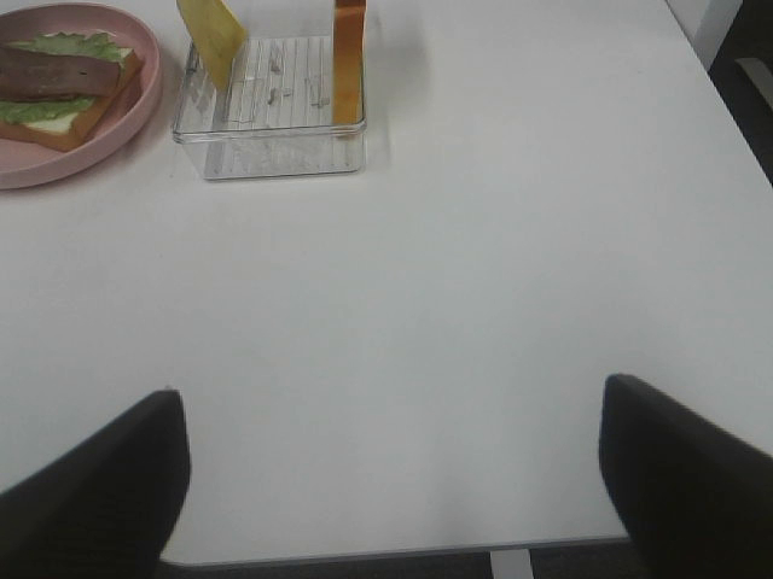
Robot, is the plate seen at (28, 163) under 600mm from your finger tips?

Yes

